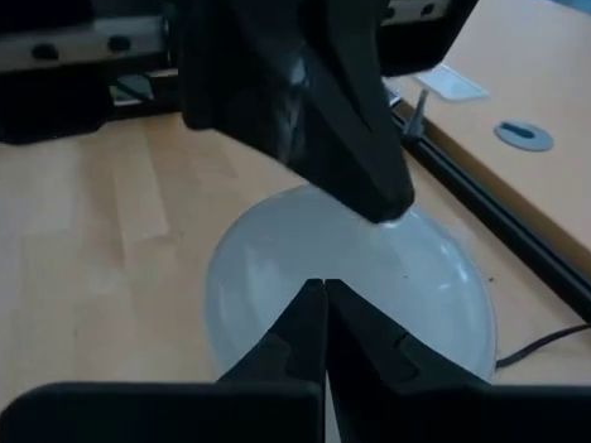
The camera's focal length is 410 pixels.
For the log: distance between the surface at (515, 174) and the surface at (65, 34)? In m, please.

Taking depth into account, the surface at (515, 174) and the surface at (65, 34) are 0.460 meters apart.

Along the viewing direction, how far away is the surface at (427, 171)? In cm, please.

In this image, the depth of the surface at (427, 171) is roughly 45.1 centimeters.

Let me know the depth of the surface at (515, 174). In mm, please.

The surface at (515, 174) appears at a camera distance of 457 millimeters.

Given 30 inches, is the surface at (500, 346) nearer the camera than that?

Yes.

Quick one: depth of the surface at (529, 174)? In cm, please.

Along the camera's viewing axis, the surface at (529, 174) is 45.7 centimeters out.

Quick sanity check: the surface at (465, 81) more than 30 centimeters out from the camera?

Yes.

